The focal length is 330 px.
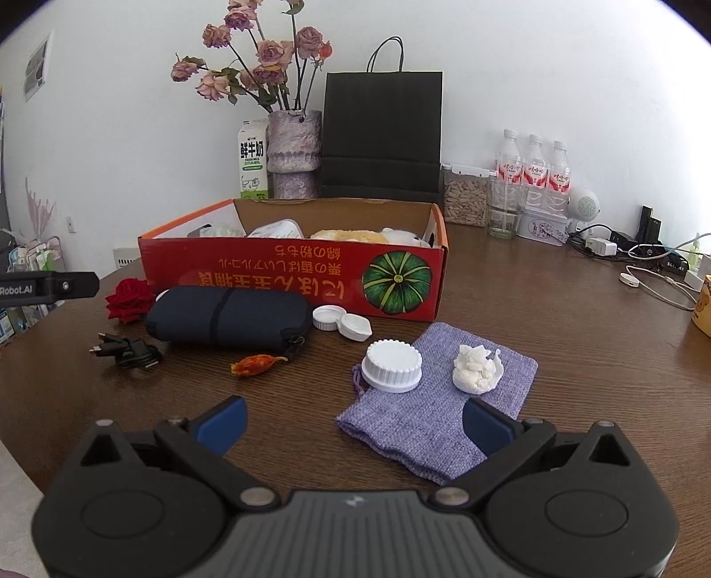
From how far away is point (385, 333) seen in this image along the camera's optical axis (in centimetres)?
28.1

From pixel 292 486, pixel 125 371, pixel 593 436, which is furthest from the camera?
pixel 125 371

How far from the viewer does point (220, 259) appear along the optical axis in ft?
0.975

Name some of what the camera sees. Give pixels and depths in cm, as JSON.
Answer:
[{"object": "purple pouch", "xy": [438, 400], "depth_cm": 20.4}, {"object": "white lid", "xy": [392, 366], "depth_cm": 21.0}, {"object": "desk", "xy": [556, 338], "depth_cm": 27.7}, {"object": "red box", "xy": [293, 280], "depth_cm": 29.7}]

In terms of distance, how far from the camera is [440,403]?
0.660ft

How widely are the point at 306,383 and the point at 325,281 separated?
0.102 m

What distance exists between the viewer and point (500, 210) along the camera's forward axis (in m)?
0.574

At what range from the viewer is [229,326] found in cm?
23.8

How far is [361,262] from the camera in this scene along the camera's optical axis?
276 mm

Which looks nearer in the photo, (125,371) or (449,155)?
(125,371)

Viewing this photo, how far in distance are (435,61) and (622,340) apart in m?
0.694

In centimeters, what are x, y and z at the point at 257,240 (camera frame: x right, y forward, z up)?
(-8.8, 28.0, 7.2)

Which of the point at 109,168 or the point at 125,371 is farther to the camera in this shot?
the point at 109,168

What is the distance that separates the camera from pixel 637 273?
48.1cm

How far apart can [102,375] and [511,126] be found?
848 millimetres

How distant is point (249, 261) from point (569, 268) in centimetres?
48.0

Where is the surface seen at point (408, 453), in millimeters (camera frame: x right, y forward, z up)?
(28, 164, -70)

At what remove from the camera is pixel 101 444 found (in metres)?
0.064
